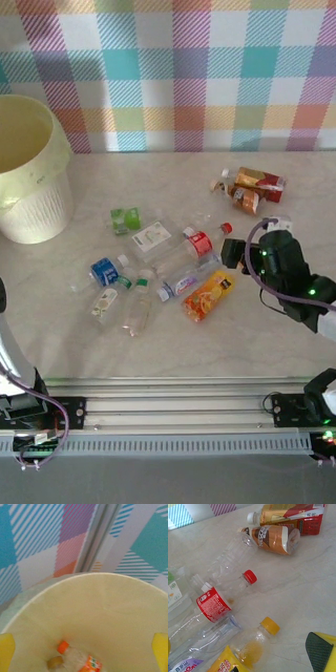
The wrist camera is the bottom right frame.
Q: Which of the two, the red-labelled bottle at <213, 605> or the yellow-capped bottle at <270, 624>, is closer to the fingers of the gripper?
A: the yellow-capped bottle
